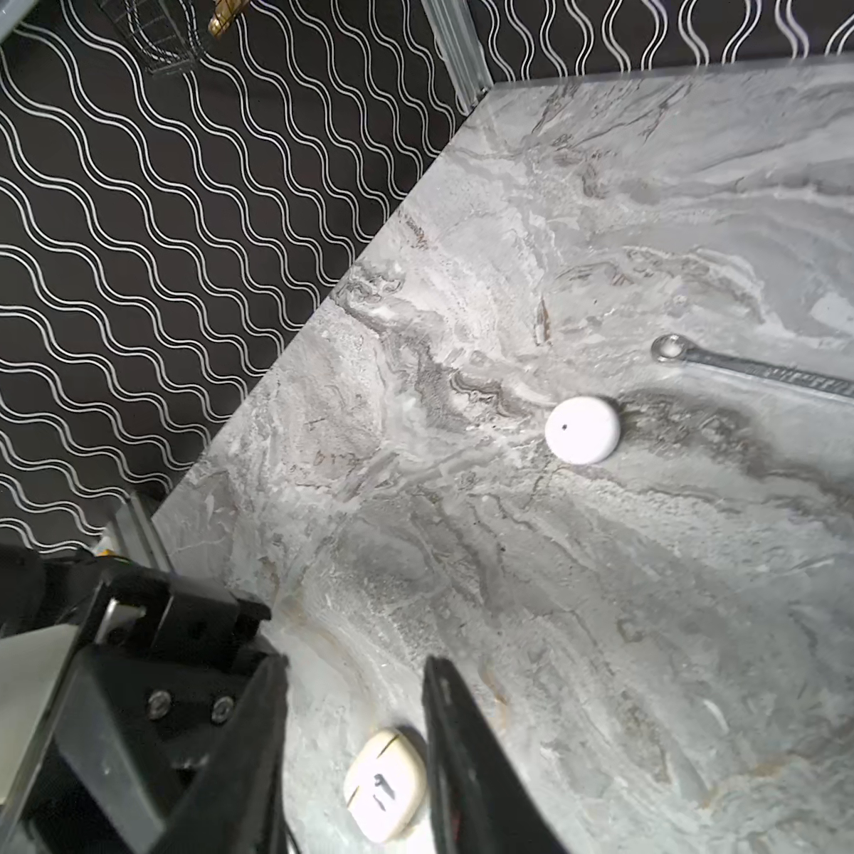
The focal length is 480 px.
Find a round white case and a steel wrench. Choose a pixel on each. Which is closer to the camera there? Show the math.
Round white case: pixel (582, 429), depth ~ 33.9 cm
Steel wrench: pixel (851, 392), depth ~ 28.2 cm
Comparison: 28.2 < 33.9
Answer: steel wrench
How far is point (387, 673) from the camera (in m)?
0.351
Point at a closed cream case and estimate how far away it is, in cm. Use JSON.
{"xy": [385, 791], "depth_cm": 30.7}
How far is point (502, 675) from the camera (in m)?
0.311
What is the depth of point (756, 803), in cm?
22.8
